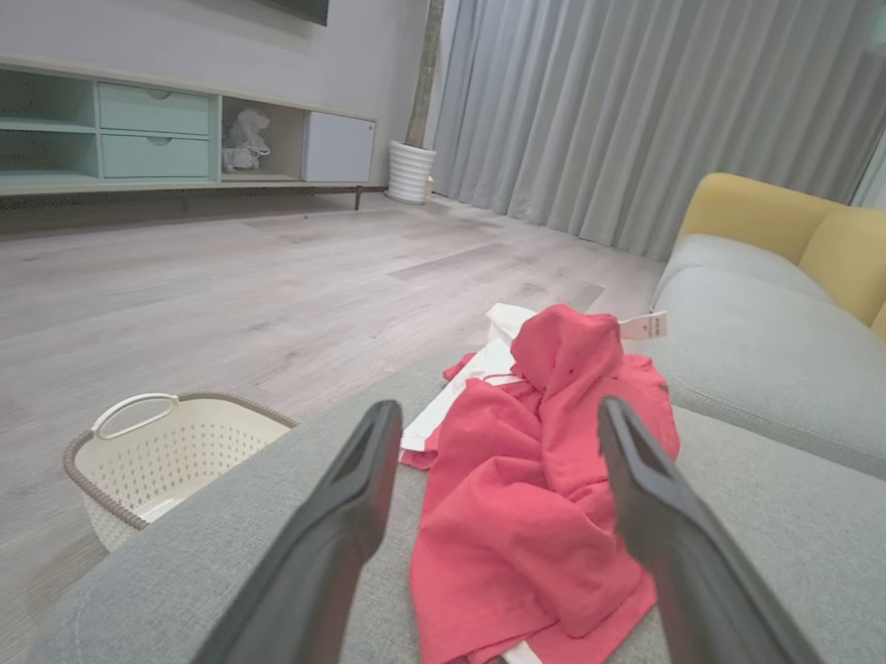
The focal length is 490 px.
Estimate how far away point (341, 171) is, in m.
2.546
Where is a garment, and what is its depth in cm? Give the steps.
Pixel: (525, 491)
Edges: (506, 662), (563, 304)
Span in the image = √((563 - 506)² + (662 - 304)²) = 363 px
True span ≈ 19.3 cm
Distance from the camera = focal length · true span / span in the image = 490 · 19.3 / 363 = 26.1 cm
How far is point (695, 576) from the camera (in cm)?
6.4
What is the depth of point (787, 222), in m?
2.529
